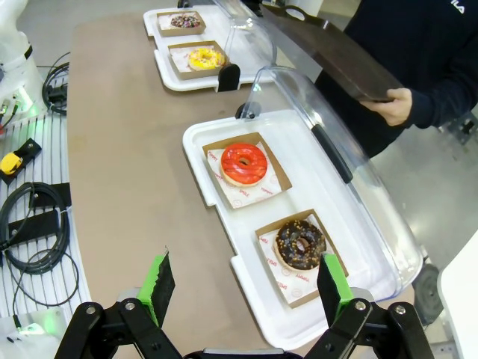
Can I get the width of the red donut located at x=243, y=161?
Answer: 8.7 cm.
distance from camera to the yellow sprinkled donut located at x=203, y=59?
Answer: 64.9 cm.
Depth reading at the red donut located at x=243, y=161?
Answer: 51.0 cm.
